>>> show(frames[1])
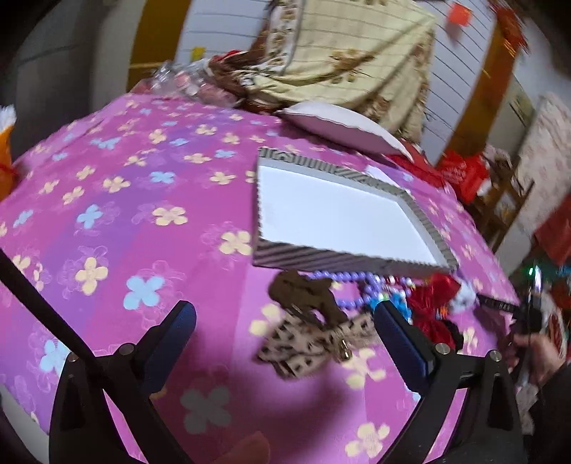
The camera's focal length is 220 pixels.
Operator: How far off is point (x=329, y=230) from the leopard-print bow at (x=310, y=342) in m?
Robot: 0.181
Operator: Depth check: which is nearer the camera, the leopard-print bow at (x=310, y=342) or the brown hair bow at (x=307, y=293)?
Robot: leopard-print bow
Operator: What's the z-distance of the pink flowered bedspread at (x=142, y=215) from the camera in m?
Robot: 0.216
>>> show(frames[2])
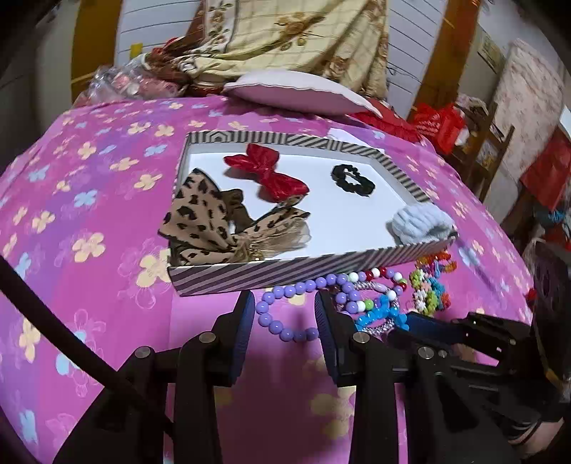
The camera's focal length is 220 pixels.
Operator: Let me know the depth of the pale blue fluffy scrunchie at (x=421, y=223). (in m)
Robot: 0.213
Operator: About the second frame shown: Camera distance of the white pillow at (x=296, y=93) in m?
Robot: 0.439
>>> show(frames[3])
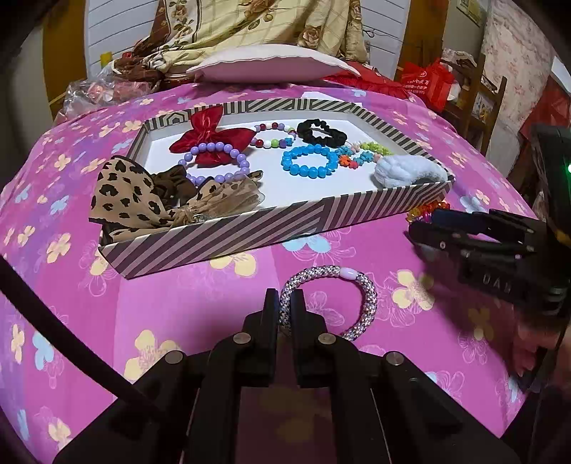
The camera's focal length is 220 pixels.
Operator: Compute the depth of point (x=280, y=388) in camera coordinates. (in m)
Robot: 0.098
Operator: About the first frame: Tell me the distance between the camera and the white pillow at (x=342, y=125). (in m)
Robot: 0.520
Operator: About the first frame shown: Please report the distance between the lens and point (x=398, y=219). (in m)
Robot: 0.393
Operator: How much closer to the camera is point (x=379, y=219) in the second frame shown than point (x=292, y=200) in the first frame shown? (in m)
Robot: 0.051
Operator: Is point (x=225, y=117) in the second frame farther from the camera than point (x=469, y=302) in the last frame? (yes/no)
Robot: yes
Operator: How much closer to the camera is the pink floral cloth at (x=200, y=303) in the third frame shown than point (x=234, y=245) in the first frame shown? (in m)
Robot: 0.103
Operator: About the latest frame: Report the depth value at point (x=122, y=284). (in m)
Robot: 0.123
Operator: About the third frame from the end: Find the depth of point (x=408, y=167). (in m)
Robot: 0.718
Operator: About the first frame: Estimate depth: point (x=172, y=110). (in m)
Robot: 0.508
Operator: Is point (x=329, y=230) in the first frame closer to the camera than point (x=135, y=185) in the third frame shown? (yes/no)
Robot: no
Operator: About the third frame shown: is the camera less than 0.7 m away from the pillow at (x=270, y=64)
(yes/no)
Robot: yes
